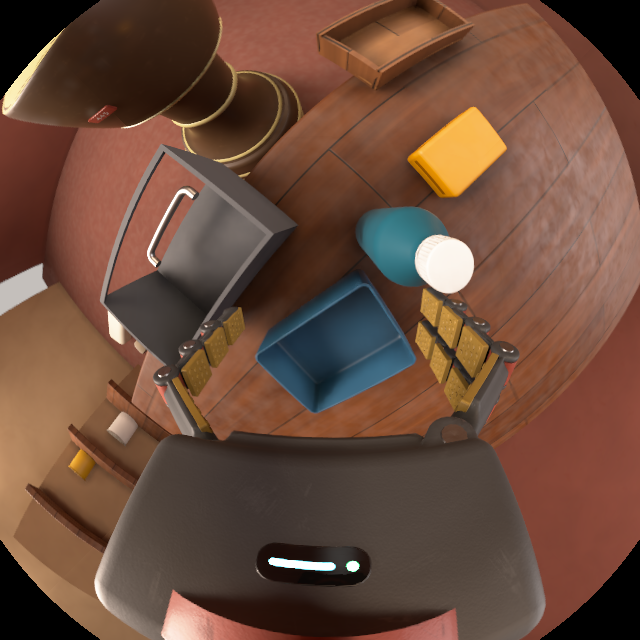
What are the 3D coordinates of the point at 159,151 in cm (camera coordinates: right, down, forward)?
(-13.9, -14.6, 13.0)

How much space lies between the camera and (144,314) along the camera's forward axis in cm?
24.4

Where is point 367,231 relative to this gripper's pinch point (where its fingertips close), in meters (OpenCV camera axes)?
(0.032, -0.072, 0.016)

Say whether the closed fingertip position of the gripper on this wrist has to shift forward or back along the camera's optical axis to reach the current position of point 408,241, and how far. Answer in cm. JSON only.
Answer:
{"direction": "back", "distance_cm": 4.2}

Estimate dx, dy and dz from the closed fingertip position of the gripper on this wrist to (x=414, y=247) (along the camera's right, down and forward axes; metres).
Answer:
(0.047, -0.039, -0.045)

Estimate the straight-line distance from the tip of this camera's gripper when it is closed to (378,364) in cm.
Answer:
18.6

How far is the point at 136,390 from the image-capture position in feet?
1.489

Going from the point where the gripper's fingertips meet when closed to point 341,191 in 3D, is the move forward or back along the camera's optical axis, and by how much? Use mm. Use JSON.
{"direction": "forward", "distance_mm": 90}

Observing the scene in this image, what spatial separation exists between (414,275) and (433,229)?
32 millimetres

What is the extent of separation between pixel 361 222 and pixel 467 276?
0.533 feet

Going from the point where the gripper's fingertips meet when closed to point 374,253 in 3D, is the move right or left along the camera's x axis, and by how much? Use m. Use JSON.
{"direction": "right", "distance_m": 0.030}

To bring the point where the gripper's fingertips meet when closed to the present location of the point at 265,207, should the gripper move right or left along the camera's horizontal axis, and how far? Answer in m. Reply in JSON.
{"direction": "left", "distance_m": 0.064}

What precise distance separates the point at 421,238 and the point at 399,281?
0.041m

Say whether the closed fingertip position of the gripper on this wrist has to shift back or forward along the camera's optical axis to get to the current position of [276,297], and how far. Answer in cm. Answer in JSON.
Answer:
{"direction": "forward", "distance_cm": 15.7}

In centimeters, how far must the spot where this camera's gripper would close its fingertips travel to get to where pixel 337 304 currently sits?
15.6

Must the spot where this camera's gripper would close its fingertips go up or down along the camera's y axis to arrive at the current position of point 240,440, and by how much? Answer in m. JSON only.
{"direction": "down", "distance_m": 0.034}

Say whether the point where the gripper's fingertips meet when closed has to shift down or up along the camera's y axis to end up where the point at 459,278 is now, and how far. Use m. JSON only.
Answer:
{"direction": "up", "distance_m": 0.018}

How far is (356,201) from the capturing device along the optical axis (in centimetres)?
26.3

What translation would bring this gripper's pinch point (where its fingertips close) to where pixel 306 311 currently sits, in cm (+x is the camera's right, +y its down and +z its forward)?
(-2.5, -0.8, 11.9)

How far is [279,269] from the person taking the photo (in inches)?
12.12
